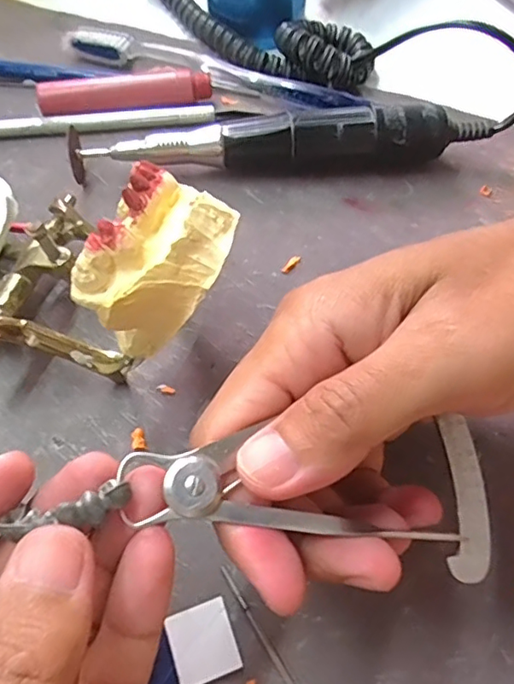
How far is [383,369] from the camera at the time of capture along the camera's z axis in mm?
126

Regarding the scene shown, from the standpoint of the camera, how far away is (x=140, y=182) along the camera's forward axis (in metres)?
0.158

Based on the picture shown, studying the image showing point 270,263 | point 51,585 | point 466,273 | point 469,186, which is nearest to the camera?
point 51,585

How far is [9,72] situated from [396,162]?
0.693ft

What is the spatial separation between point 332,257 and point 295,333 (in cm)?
11.5

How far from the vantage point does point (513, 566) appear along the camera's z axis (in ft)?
0.600

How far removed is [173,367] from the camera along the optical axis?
219 mm

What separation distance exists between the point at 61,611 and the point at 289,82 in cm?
27.1

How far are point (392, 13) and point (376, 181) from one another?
0.633 feet

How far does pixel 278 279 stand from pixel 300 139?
0.220 feet

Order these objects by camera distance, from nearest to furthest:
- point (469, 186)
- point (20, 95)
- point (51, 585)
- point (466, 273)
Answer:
point (51, 585)
point (466, 273)
point (469, 186)
point (20, 95)

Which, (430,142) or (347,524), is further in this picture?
(430,142)

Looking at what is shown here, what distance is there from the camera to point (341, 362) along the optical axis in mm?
142

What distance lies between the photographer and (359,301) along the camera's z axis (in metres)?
0.139

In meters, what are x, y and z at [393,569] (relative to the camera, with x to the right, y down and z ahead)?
(0.033, 0.055, 0.134)

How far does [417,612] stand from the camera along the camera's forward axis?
0.175m

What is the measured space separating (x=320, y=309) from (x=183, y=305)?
1.76 inches

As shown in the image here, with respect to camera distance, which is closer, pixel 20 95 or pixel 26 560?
pixel 26 560

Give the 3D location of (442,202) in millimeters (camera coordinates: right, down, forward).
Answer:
(89, -67, 266)

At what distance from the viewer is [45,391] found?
0.213m

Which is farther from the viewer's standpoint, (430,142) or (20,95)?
(20,95)

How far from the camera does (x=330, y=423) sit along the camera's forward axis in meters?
0.126

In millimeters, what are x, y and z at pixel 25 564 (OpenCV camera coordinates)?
(-47, 45, 113)
